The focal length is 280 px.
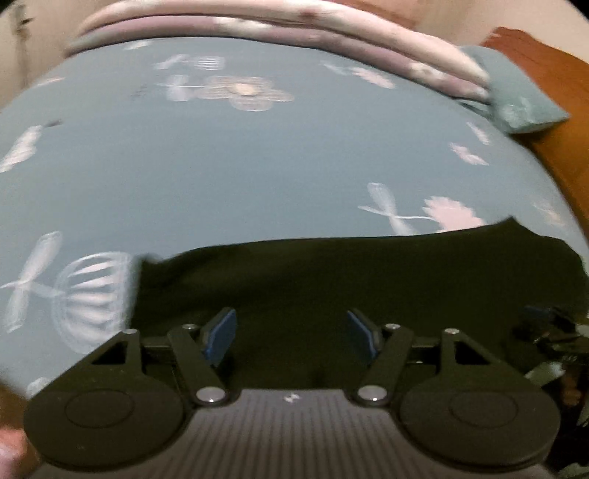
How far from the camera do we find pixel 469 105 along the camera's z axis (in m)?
0.89

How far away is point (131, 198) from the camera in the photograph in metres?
0.28

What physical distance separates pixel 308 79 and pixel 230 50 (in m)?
0.28

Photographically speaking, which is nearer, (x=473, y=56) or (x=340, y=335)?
(x=340, y=335)

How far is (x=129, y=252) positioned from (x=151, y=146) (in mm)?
176

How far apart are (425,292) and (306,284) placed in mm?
140

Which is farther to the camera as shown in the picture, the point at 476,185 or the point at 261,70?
the point at 261,70

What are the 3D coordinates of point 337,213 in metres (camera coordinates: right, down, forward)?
(0.056, -0.042, 0.327)

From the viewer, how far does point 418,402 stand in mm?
55

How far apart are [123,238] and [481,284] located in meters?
0.44

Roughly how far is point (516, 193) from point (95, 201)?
87.7 cm

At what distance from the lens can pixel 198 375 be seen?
69 mm

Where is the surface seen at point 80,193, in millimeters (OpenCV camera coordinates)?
(-265, -68, 263)

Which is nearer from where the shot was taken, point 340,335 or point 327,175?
point 340,335

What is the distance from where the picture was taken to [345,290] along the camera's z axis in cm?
25.3

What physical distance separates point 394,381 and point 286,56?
33.97 inches

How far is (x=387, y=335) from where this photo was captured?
0.10 metres

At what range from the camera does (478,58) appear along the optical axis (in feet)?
2.81

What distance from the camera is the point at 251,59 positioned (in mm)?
605

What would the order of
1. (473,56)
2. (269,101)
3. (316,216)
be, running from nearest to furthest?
1. (316,216)
2. (269,101)
3. (473,56)

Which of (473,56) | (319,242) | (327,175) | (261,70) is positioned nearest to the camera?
(319,242)

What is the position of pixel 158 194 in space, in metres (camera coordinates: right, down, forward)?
(-0.156, -0.063, 0.288)

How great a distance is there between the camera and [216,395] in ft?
0.20
